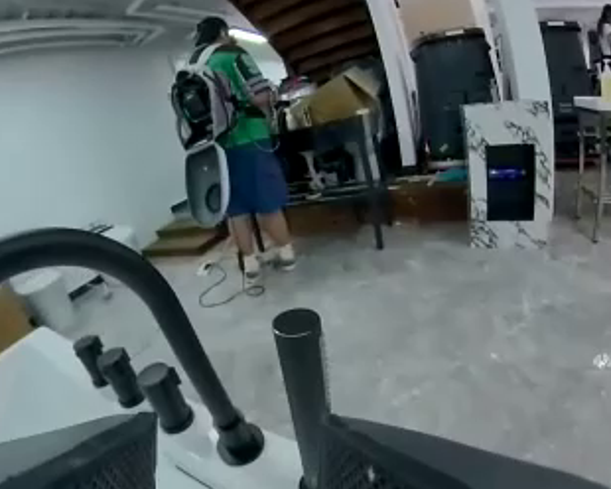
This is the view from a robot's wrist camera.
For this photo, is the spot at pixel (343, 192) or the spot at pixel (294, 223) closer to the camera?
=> the spot at pixel (343, 192)
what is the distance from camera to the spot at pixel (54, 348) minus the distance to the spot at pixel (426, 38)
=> approximately -4.9 feet
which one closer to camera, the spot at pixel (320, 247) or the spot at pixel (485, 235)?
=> the spot at pixel (485, 235)
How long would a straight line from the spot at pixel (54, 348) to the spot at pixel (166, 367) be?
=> approximately 1.6 feet
